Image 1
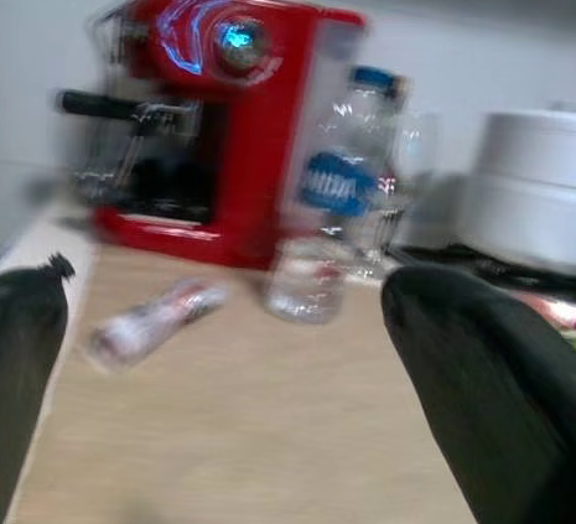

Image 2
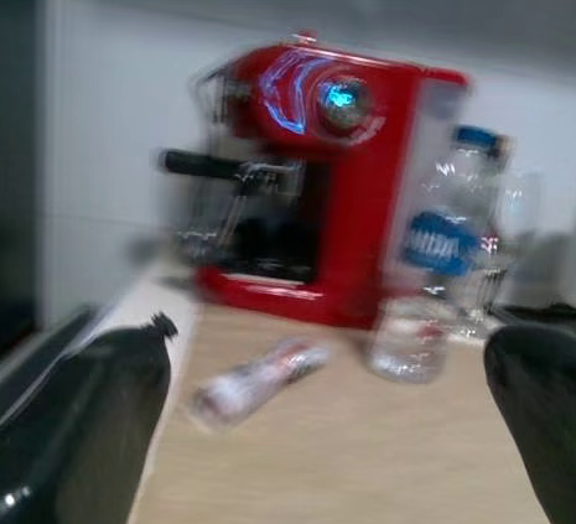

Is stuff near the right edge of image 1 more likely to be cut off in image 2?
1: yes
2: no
1: yes
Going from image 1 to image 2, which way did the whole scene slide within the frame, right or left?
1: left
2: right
2: right
